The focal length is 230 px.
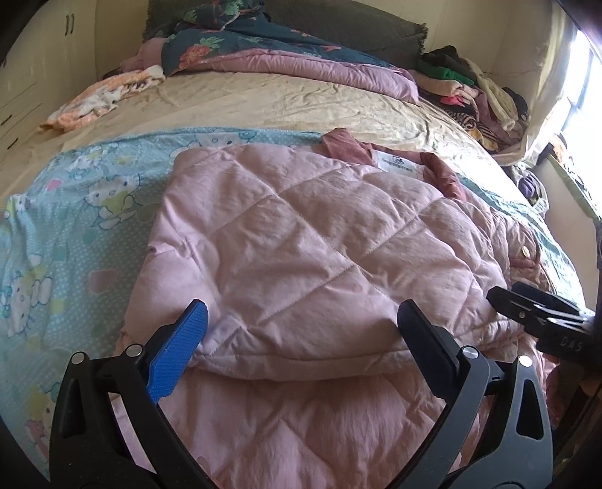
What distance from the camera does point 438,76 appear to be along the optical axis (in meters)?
1.07

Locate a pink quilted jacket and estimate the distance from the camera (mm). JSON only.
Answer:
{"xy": [301, 241], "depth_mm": 134}

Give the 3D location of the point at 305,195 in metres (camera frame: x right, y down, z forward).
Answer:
(0.003, -0.030, 0.157)

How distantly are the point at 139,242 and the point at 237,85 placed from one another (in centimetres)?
63.9

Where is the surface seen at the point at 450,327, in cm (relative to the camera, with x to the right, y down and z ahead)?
(8.5, 5.0, 10.4)

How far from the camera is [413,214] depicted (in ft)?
0.52

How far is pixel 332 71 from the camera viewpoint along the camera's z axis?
0.78 metres

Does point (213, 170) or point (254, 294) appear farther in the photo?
point (213, 170)

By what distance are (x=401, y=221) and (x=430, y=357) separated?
4.00 inches

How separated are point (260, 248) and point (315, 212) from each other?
44 millimetres

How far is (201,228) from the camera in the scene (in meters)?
0.14

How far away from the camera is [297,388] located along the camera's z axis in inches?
4.48

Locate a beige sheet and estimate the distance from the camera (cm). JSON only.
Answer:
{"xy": [263, 102], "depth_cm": 48.8}

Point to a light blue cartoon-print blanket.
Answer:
(75, 211)

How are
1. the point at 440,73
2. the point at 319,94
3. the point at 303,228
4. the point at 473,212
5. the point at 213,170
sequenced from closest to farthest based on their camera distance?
1. the point at 303,228
2. the point at 213,170
3. the point at 473,212
4. the point at 319,94
5. the point at 440,73

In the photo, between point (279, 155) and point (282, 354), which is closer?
point (282, 354)

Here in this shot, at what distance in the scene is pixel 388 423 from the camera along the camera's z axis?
100 mm

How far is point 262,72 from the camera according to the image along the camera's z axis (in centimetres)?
76.4

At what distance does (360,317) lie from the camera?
10.6cm

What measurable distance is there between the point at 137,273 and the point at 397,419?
0.22 metres
